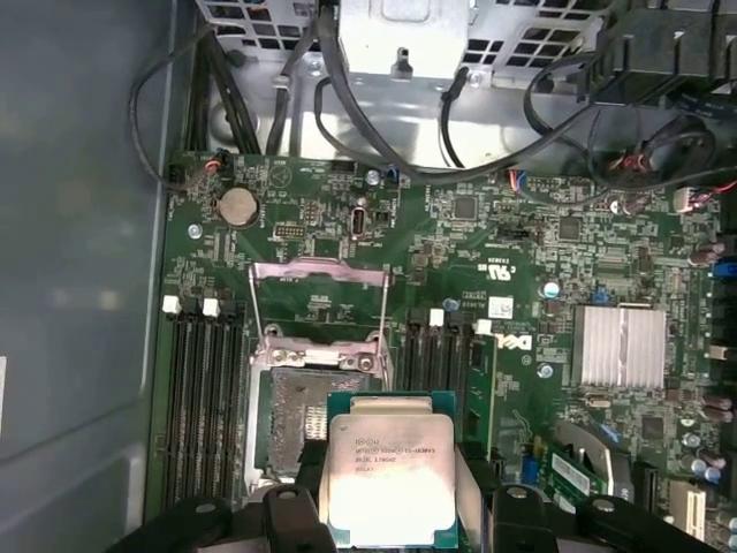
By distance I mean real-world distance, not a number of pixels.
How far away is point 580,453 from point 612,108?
0.179 m

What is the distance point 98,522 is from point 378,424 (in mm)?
152

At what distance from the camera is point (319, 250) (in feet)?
0.817

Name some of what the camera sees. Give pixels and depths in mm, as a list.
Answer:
- board (518,230): 241 mm
- cover (324,271): 249 mm

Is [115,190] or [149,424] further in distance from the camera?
[149,424]

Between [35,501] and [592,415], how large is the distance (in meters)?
0.257

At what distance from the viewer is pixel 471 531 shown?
0.125 m

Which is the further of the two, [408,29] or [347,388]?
[347,388]

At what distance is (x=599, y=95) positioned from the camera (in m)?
0.199

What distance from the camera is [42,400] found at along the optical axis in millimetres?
163

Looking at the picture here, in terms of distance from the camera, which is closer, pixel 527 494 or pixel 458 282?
pixel 527 494

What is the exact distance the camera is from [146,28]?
218 mm

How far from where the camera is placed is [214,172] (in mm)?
249

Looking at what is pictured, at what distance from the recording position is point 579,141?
9.88 inches

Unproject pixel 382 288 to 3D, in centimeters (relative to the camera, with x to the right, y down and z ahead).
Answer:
(0.9, 0.4, 25.1)

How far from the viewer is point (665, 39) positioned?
0.581 feet

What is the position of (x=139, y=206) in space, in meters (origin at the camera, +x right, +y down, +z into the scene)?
(-0.111, -0.037, 0.224)

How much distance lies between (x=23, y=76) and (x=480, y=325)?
204 mm
